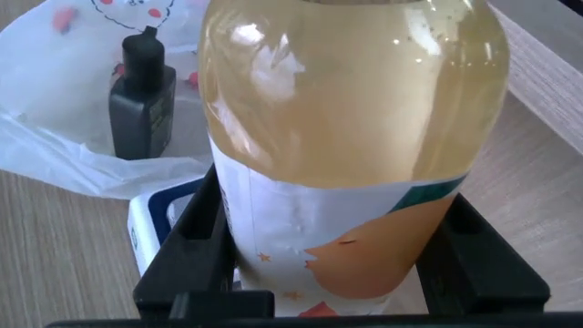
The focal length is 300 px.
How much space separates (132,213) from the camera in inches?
9.36

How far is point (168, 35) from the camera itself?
12.92 inches

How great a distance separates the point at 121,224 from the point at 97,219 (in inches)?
0.80

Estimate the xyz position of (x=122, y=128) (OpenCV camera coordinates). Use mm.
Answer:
(-159, -34, 281)

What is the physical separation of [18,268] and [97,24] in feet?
0.76

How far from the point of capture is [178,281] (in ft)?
0.24

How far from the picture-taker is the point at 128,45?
236 mm

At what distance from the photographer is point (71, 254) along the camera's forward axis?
241 mm

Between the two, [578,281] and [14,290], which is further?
[578,281]

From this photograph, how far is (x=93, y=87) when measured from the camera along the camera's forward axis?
326 millimetres

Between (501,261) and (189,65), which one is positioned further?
(189,65)

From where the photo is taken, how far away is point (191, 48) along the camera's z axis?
1.151 ft

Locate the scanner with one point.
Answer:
(160, 227)

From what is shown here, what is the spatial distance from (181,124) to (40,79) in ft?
0.45

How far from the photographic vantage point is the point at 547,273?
29.3 cm

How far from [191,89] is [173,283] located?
0.36 metres

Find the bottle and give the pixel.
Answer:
[351,145]

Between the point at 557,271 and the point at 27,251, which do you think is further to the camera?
the point at 557,271

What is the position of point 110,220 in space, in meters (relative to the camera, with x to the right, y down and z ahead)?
(-0.162, 0.051, 0.268)
